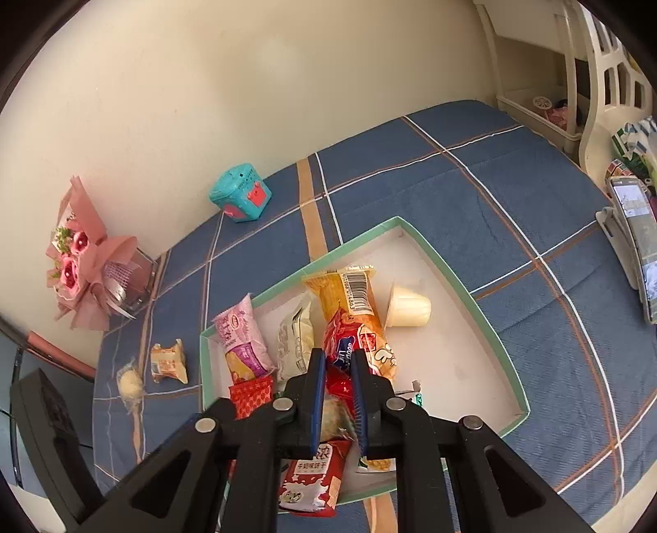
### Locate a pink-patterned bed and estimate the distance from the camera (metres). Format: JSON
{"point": null, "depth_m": null}

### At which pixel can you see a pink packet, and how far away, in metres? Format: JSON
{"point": [242, 340], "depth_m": 0.25}

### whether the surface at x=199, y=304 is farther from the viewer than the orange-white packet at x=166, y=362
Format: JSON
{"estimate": true}

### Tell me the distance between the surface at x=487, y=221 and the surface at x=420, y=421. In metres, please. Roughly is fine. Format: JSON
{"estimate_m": 0.26}

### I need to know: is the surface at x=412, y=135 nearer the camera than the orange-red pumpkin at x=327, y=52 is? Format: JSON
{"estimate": null}

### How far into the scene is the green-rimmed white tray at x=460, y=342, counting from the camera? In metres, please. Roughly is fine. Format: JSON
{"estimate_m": 0.20}

